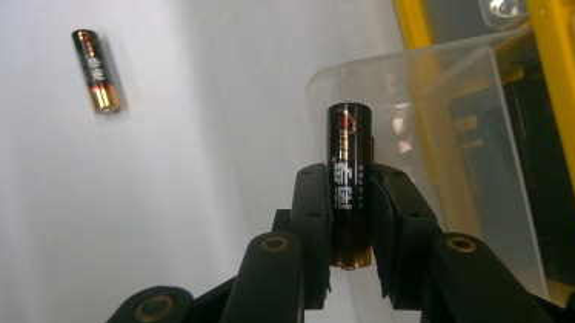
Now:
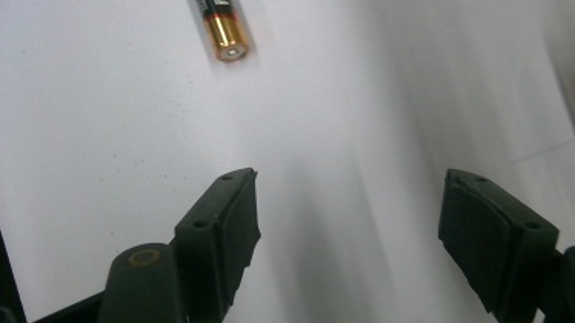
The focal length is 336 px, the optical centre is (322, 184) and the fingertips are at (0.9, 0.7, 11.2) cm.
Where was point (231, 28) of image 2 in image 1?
[106, 95]
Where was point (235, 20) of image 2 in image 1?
[109, 90]
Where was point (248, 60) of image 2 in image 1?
[121, 113]
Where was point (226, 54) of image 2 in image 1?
[103, 111]
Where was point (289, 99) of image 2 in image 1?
[149, 141]
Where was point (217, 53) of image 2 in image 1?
[97, 110]
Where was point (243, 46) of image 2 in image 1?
[115, 107]
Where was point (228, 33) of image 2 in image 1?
[104, 99]
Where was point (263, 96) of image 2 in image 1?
[131, 138]
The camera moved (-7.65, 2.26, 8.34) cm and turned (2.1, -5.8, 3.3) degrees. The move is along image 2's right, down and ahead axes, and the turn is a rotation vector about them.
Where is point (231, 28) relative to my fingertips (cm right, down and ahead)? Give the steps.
Match in image 1: (106, 95)
Lens distortion: small
Corrected for the turn = (106, 95) rotated by (-2.1, 5.8, -3.3) degrees = (149, 123)
Parallax in y = 123 - 28 = 95 px
Pixels from centre = 123 - 184 = -61 px
Depth = (focal length * move down - pixels from centre * move ahead) / parallax = (336 * 2.26 - (-61) * 8.34) / 95 = (759.36 - (-508.74)) / 95 = 1268.1 / 95 = 13.3 cm
Right of the camera = (x - centre x) * depth / focal length = (231 - 322) * 13.3 / 336 = -3.6 cm
Down from the camera = (y - centre y) * depth / focal length = (28 - 184) * 13.3 / 336 = -6.2 cm
Offset = (right, down, depth) - fingertips = (-3.6, -6.2, 13.3) - (0.9, 0.7, 11.2) = (-4.5, -6.9, 2.1) cm
Would closing now pinch that exact spot? no
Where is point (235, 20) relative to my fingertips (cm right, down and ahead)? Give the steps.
Match in image 1: (109, 90)
Lens distortion: small
Corrected for the turn = (109, 90) rotated by (-2.1, 5.8, -3.3) degrees = (151, 119)
Parallax in y = 119 - 20 = 99 px
Pixels from centre = 119 - 184 = -65 px
Depth = (focal length * move down - pixels from centre * move ahead) / parallax = (336 * 2.26 - (-65) * 8.34) / 99 = (759.36 - (-542.1)) / 99 = 1301.46 / 99 = 13.1 cm
Right of the camera = (x - centre x) * depth / focal length = (235 - 322) * 13.1 / 336 = -3.4 cm
Down from the camera = (y - centre y) * depth / focal length = (20 - 184) * 13.1 / 336 = -6.4 cm
Offset = (right, down, depth) - fingertips = (-3.4, -6.4, 13.1) - (0.9, 0.7, 11.2) = (-4.3, -7.1, 1.9) cm
Would closing now pinch that exact spot? no
